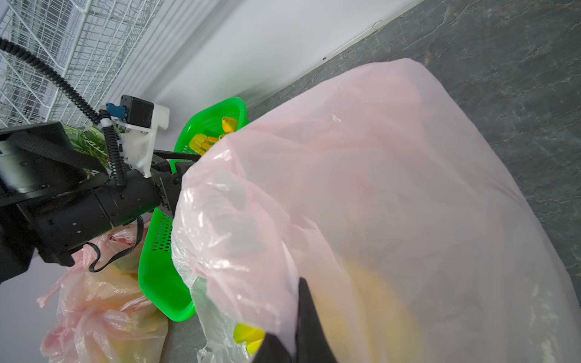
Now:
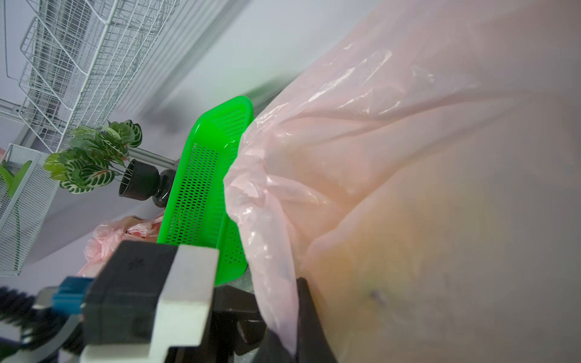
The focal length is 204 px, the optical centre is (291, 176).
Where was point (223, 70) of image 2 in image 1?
[217, 70]
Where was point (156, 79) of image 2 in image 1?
[146, 76]
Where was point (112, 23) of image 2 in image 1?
[91, 12]
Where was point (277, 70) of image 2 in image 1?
[273, 70]
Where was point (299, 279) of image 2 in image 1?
moved
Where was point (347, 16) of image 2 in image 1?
[347, 17]
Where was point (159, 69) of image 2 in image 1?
[148, 66]
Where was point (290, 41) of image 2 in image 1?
[287, 41]
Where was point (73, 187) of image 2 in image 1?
hidden
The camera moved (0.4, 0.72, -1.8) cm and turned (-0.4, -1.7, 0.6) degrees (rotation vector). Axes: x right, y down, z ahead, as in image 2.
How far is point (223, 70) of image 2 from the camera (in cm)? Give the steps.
Match in image 1: (217, 70)
Lens distortion: small, but non-square pixels can throw off triangulation
Estimated depth: about 48.3 cm
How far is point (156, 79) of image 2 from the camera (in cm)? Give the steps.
Match in image 1: (146, 76)
Lens distortion: small, but non-square pixels can throw off triangulation
Estimated depth: about 51.2 cm
